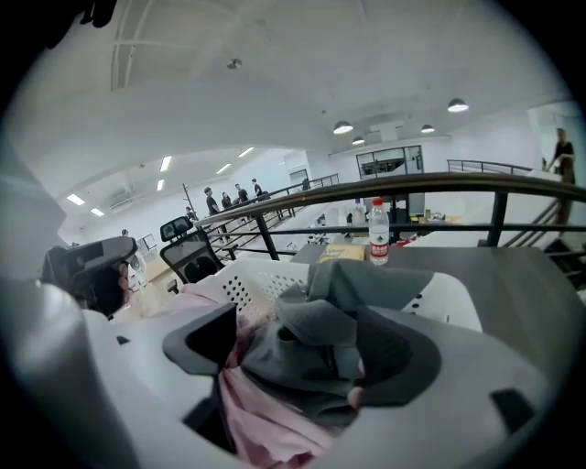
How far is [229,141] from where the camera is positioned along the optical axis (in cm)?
219.3

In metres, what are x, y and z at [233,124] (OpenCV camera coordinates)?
(-1.186, -2.202, 2.111)

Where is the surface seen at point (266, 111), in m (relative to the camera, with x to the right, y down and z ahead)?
(-0.647, -2.994, 2.575)

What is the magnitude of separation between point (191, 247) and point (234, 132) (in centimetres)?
237.7

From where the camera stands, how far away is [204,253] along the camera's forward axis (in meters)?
1.316

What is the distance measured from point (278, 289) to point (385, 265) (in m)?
0.383

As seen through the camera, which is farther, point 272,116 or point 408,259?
point 272,116

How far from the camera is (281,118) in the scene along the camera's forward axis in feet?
9.826

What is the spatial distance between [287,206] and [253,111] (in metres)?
3.085

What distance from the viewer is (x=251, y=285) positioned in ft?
0.971

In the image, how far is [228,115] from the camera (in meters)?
1.976

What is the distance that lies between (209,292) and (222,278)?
38 mm

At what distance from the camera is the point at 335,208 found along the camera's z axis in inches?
314.63

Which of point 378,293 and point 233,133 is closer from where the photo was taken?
point 378,293

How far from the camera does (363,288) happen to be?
0.153m

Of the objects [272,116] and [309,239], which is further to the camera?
[309,239]

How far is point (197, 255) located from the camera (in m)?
1.272

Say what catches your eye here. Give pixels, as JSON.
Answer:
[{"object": "pink cloth", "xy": [265, 412]}, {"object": "grey garment", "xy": [338, 321]}]
